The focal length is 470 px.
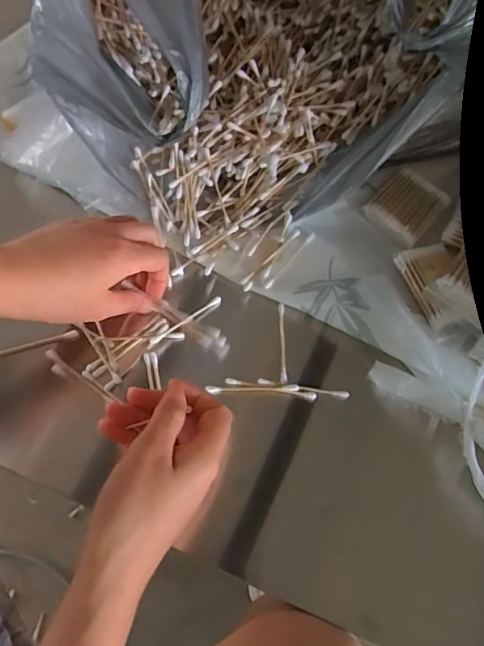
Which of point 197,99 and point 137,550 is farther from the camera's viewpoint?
point 197,99

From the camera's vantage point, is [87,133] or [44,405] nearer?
[87,133]

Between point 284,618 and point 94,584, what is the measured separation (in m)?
0.13

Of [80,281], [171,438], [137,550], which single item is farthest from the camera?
[80,281]

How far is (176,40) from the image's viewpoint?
0.35 metres

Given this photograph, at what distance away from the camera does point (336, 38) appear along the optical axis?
1.436ft

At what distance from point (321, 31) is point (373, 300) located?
0.27m

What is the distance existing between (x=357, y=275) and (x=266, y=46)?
0.23 meters

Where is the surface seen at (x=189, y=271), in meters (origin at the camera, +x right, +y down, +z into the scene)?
(-0.047, -0.046, 0.423)

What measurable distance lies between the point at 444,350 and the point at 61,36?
0.38 meters

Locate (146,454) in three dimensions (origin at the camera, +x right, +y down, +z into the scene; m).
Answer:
(-0.053, 0.073, 0.261)

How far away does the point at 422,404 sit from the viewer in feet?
1.14

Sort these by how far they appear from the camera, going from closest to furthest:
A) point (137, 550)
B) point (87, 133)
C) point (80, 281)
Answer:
1. point (137, 550)
2. point (80, 281)
3. point (87, 133)

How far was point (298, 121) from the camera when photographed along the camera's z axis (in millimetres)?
402

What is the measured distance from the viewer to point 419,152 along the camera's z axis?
1.547ft

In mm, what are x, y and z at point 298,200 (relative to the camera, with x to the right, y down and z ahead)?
(51, -111, 425)

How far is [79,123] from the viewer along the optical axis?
393 millimetres

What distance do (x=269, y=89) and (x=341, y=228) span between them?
0.14 metres

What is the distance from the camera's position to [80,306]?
0.32 m

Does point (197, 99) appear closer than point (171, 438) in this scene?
No

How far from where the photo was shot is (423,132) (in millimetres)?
428

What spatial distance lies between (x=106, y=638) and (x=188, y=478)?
0.270 ft

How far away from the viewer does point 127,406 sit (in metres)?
0.32
